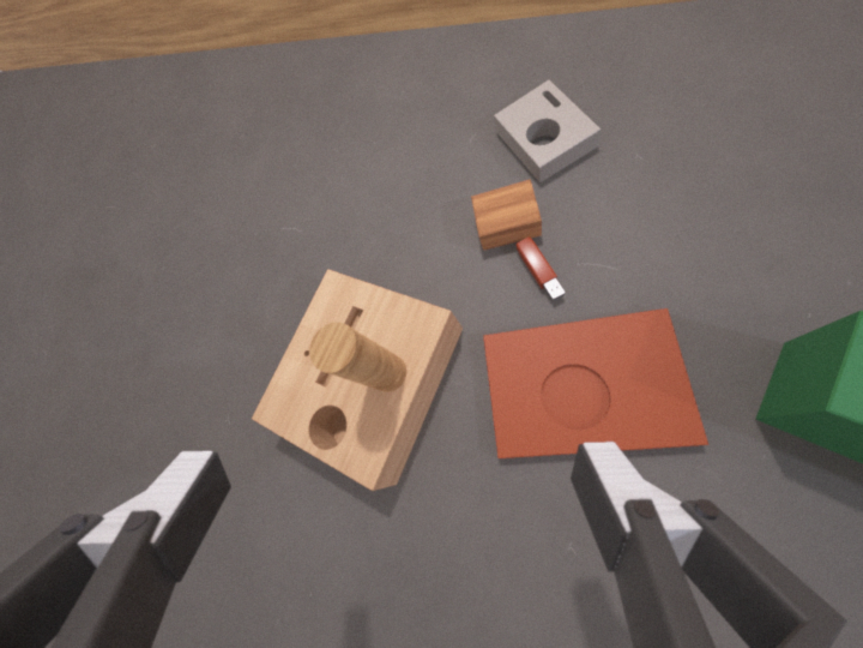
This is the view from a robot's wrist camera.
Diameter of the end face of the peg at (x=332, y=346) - 2.3 centimeters
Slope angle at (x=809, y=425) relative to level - 90 deg
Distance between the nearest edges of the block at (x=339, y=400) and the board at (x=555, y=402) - 1.8 centimeters
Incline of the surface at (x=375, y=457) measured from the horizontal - 0 deg
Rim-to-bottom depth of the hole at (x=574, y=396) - 0.3 centimeters
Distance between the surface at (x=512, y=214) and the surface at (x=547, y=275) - 4.9 centimeters
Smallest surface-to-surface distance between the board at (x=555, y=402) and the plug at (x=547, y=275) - 1.8 centimeters
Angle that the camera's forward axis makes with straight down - 24 deg
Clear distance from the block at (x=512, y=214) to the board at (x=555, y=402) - 6.7 centimeters
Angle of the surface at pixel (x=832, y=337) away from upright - 0 deg
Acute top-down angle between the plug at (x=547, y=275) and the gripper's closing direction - 67 deg
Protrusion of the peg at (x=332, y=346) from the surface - 6.6 centimeters
